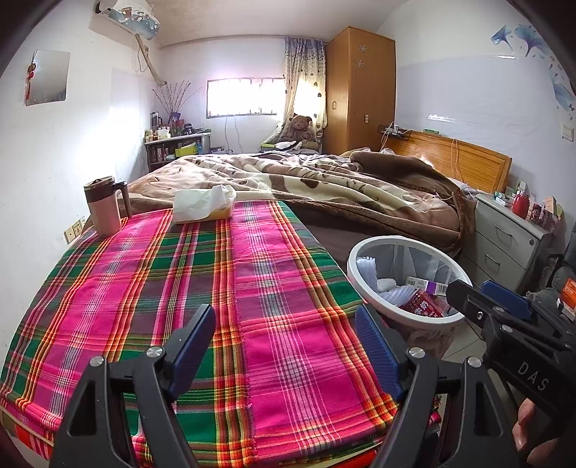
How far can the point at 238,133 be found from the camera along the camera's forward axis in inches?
97.65

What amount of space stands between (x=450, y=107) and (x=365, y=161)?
38.80 inches

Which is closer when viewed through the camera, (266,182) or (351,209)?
(351,209)

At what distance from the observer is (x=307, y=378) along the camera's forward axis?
0.597ft

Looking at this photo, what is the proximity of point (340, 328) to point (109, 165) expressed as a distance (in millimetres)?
2071

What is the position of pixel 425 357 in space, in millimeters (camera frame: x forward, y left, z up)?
(67, -56, -43)

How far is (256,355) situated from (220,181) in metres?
0.844

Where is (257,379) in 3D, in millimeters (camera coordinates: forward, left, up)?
(179, 26, -122)

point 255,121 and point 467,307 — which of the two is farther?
point 255,121

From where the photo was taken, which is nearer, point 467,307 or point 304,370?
point 467,307

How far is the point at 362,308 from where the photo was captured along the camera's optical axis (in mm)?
108

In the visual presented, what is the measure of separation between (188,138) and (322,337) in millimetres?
2598

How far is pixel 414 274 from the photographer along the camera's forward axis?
42.8 centimetres

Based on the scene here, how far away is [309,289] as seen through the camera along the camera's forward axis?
0.297 m

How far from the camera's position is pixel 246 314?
9.97 inches

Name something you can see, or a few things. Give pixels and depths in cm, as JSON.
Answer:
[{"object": "lidded mug", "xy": [104, 205], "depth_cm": 38.1}, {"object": "tissue pack", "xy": [203, 203], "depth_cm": 45.1}, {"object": "plaid cloth", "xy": [223, 288], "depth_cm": 29.3}]

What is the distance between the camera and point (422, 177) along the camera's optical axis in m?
1.001

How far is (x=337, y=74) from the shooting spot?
183.1 centimetres
